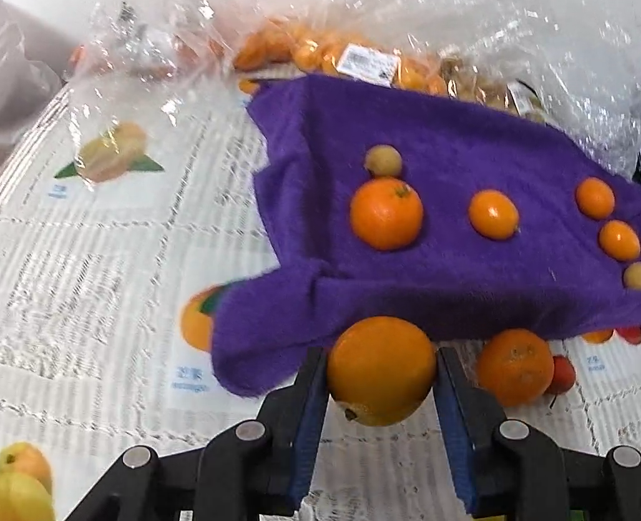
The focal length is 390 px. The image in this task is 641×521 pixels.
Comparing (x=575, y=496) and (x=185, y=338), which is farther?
(x=185, y=338)

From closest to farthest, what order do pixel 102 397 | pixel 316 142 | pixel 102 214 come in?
pixel 102 397 < pixel 102 214 < pixel 316 142

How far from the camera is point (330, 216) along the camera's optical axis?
0.238m

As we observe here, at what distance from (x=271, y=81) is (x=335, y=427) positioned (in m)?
0.314

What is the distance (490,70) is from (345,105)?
0.186 m

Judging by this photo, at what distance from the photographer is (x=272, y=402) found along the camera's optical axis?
92 millimetres

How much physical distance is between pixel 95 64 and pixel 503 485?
1.117 ft

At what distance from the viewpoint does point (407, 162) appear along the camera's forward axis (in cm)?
28.8

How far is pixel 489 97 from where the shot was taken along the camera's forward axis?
35.4 centimetres

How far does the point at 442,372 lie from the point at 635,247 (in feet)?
0.890

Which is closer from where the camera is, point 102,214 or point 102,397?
point 102,397

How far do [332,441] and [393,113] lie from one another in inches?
10.23

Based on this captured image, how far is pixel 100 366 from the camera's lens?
16.2cm

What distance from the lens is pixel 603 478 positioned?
5.4cm

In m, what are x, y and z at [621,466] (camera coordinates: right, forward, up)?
(0.060, 0.052, -0.043)

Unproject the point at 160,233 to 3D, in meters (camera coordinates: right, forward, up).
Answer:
(-0.096, 0.215, 0.016)

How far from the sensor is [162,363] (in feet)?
0.554

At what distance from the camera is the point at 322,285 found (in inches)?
6.49

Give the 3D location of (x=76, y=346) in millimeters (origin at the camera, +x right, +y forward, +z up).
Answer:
(-127, 165, -43)

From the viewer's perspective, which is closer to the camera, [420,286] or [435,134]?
[420,286]

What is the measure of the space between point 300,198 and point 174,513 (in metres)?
0.160

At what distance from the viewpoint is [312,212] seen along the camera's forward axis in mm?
207

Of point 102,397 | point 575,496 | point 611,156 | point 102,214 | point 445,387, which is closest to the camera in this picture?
point 575,496
